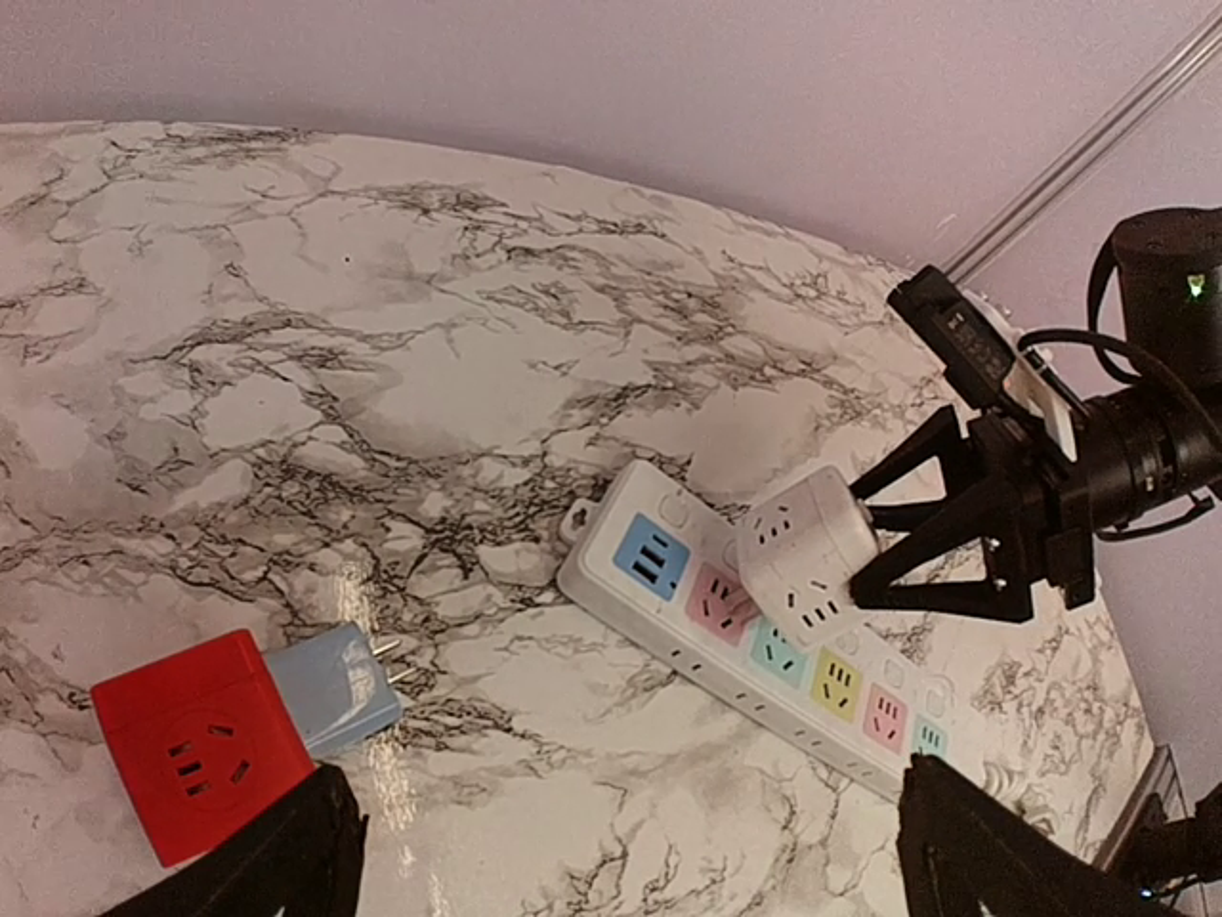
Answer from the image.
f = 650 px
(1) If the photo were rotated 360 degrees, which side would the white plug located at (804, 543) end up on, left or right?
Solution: Right
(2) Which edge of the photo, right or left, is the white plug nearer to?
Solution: Right
